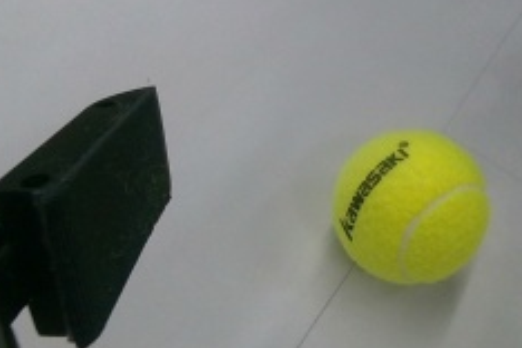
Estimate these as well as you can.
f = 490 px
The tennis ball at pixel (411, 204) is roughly 6 cm across.
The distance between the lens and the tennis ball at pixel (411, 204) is 18 cm.
